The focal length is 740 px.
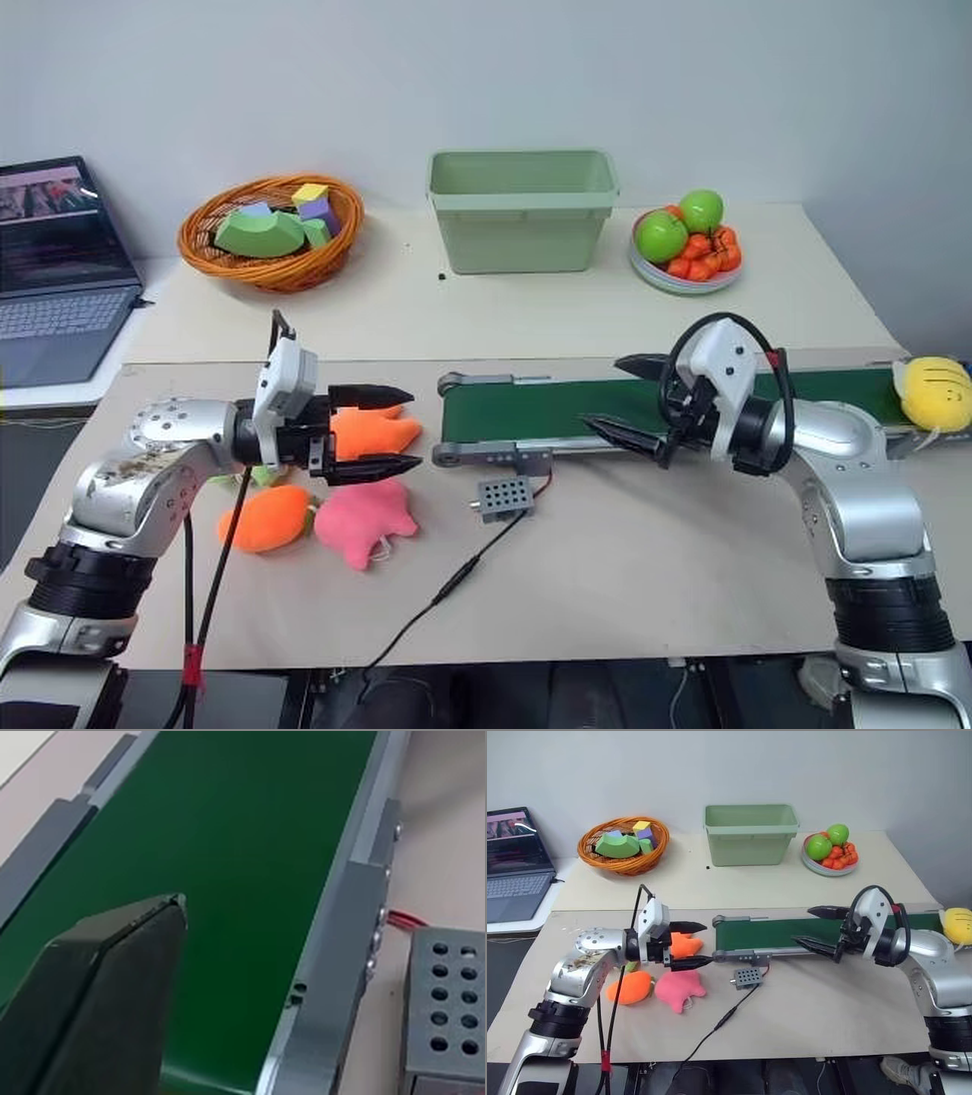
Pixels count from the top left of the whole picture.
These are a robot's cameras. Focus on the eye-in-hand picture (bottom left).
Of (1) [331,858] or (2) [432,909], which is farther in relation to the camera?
(2) [432,909]

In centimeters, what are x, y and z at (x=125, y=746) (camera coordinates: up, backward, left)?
(5.8, -26.4, 4.0)

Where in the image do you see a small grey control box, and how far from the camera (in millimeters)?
[469,1025], 210 millimeters

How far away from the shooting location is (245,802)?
0.785 ft

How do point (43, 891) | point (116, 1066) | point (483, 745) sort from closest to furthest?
1. point (116, 1066)
2. point (43, 891)
3. point (483, 745)

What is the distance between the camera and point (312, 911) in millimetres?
204

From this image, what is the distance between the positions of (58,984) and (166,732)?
205 mm

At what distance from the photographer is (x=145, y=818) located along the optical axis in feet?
0.777

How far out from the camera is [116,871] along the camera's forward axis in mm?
222

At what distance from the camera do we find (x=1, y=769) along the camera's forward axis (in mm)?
364

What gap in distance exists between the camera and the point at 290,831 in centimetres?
22.8

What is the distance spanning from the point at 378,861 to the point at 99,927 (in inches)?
5.53

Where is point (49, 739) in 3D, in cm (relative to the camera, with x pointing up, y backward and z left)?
(8.7, -38.0, 9.5)

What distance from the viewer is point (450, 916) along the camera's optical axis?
29.2cm

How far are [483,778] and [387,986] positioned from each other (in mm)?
150

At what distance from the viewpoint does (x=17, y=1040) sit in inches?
2.74

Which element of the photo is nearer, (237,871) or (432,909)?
(237,871)
